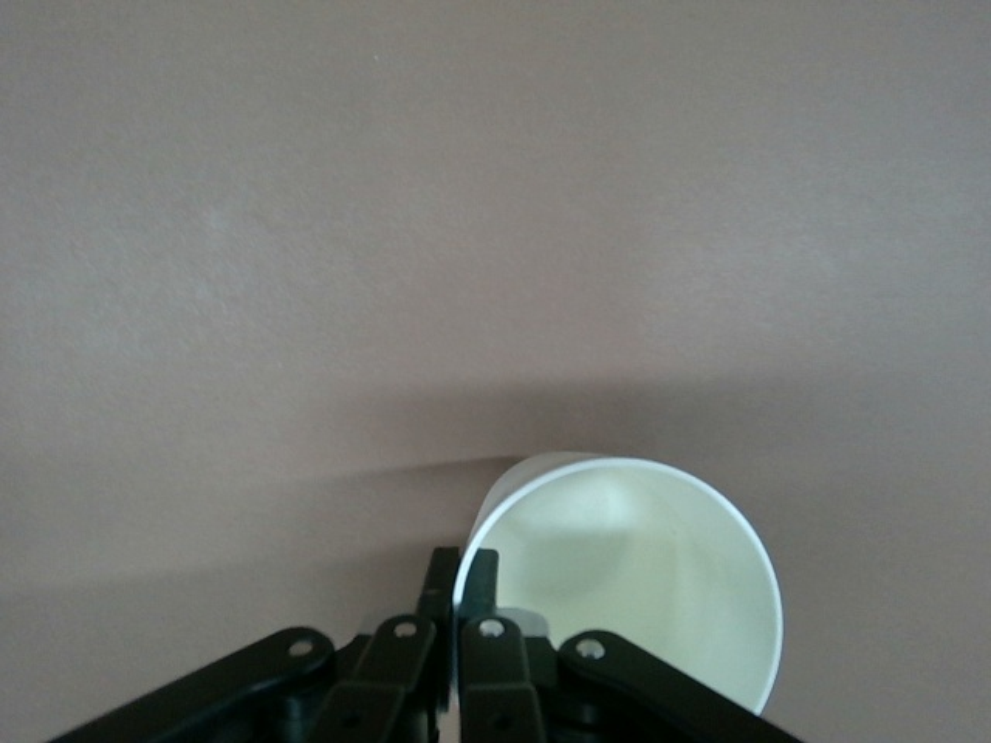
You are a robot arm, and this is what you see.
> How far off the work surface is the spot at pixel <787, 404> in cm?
0.0
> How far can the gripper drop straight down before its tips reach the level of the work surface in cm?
6.0
